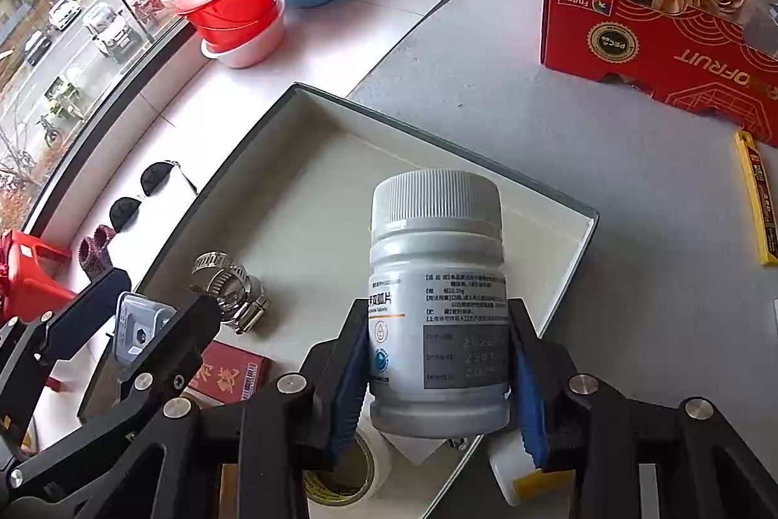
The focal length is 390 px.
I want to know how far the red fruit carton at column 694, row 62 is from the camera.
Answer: about 20.0 cm
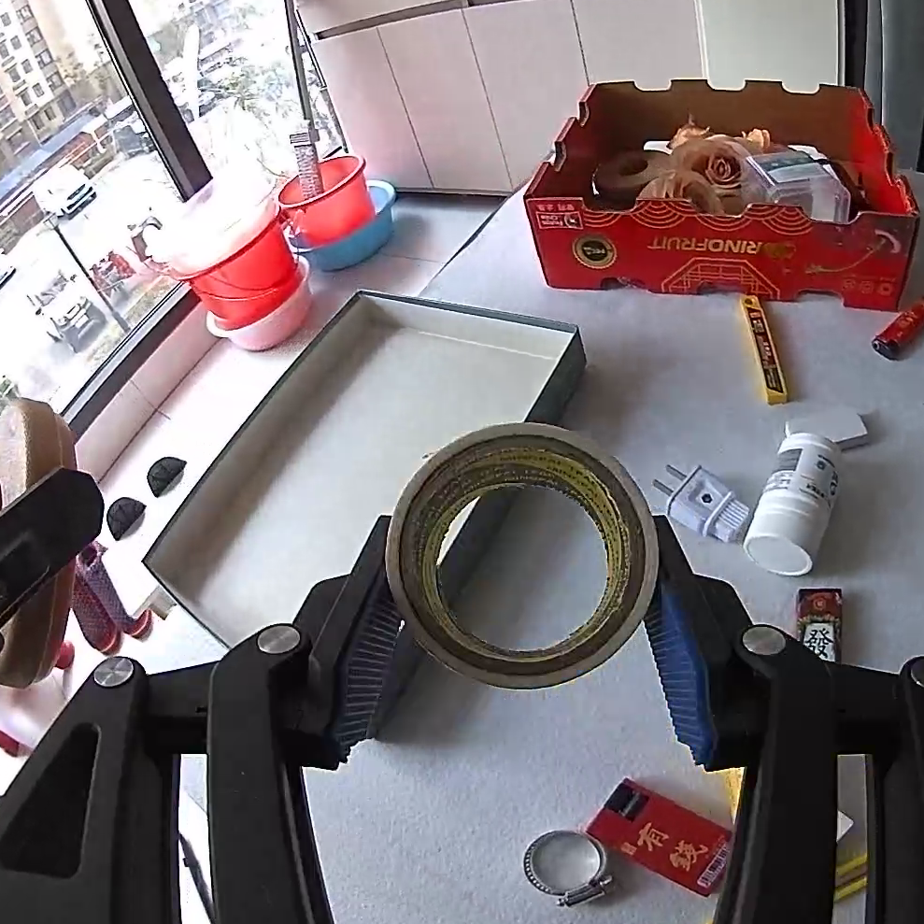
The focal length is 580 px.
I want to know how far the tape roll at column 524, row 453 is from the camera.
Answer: about 10.6 cm
